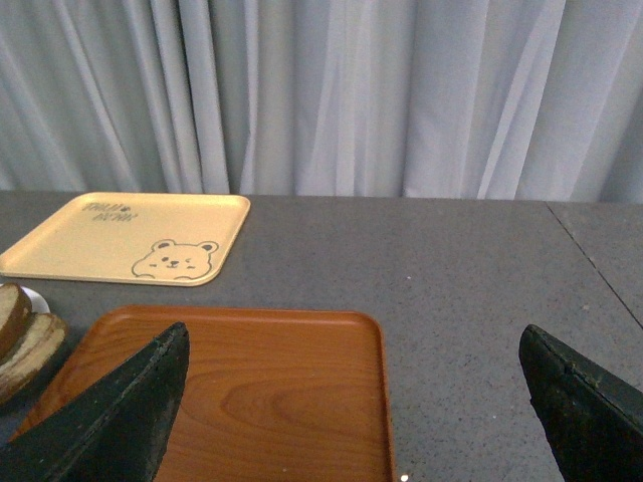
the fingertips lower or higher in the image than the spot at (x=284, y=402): Higher
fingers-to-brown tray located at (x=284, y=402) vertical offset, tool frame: Down by 0.23 m
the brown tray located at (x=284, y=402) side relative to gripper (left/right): Left
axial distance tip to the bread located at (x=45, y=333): 0.19 m
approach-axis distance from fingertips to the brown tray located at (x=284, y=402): 0.16 m
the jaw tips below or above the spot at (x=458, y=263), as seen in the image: Below
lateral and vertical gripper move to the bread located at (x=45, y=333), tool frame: Left by 0.25 m and down by 0.17 m
